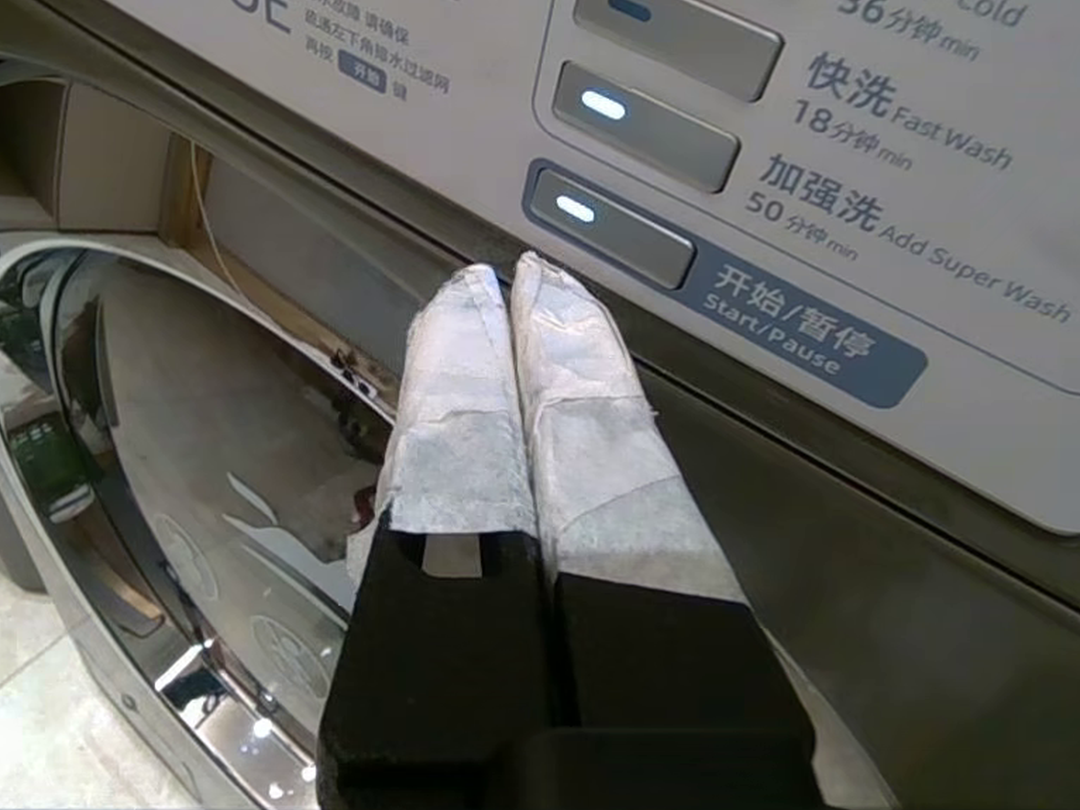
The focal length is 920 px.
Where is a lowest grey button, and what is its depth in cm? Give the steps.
Location: (632, 121)
Opposite edges: (557, 88), (730, 168)
Size in pixels = √((730 − 557)² + (168 − 88)²) = 191 px
Actual size ≈ 2.6 cm
Depth = focal length × actual size / size in pixels = 920 × 2.6 / 191 = 12.5 cm
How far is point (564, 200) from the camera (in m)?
0.138
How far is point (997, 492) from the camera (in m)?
0.131
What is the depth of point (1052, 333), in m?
0.114
